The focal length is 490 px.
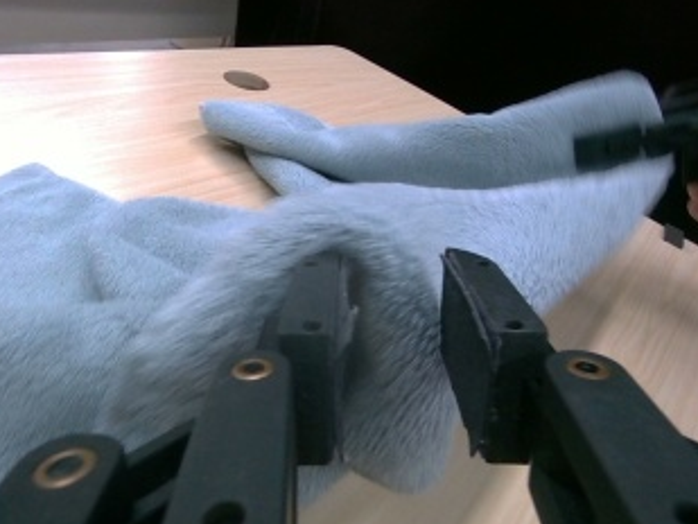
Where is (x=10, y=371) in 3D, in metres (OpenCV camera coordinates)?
(-0.127, 0.041, 0.182)

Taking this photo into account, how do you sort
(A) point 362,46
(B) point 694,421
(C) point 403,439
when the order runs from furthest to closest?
(A) point 362,46 → (B) point 694,421 → (C) point 403,439

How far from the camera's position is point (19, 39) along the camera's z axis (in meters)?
1.34

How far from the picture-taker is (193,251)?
261mm

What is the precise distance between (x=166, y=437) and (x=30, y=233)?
247 mm

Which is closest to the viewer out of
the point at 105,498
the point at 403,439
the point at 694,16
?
the point at 105,498

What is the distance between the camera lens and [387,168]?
0.35 metres

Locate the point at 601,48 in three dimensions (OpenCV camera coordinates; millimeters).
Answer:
(515, -435, 993)

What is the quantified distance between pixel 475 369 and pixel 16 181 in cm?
30.4

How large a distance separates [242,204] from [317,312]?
28.3 centimetres

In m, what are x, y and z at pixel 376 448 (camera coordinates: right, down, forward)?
(0.007, 0.047, 0.123)

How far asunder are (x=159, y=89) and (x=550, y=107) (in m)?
0.34

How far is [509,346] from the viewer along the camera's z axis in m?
0.08

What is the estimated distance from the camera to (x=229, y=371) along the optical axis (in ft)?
0.23

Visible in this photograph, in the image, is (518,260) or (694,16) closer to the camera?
(518,260)

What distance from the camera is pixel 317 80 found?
586mm

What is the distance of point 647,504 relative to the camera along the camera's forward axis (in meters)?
0.05

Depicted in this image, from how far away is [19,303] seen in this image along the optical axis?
0.22 m

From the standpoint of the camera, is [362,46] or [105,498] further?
[362,46]

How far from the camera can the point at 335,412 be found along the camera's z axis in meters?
0.08

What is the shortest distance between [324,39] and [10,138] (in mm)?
1279

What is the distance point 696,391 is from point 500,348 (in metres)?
0.34
